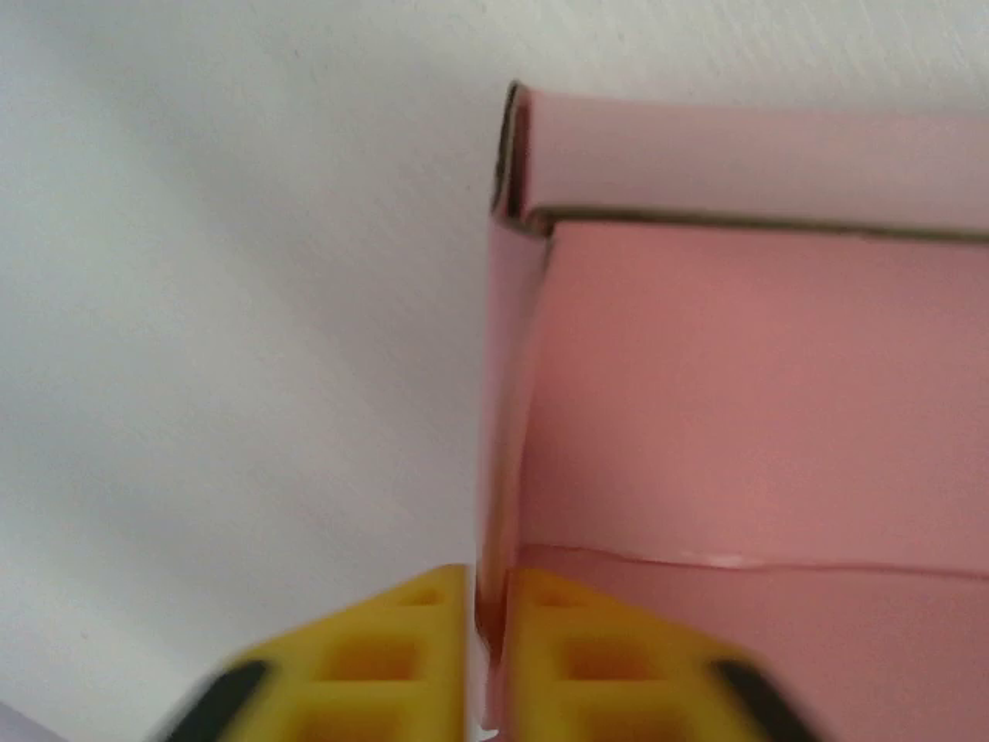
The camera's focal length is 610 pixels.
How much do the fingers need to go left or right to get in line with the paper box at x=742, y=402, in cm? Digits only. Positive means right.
4.9
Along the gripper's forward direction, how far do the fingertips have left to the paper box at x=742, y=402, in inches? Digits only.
1.6
